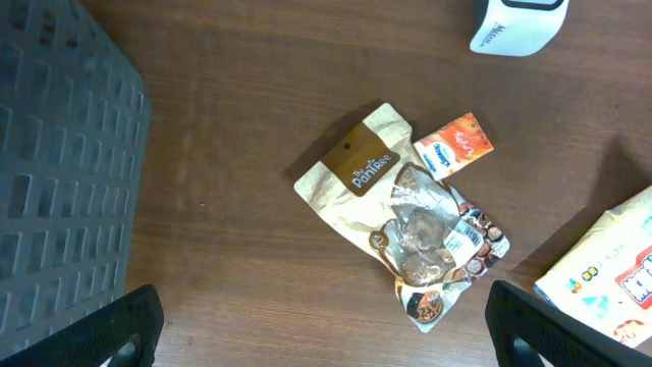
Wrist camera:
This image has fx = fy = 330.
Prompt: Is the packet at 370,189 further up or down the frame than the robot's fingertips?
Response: up

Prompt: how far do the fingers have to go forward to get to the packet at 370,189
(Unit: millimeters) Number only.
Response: 254

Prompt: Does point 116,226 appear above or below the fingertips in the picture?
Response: above

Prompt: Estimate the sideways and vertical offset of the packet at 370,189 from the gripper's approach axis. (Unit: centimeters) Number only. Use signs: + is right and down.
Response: (4.8, 9.3)

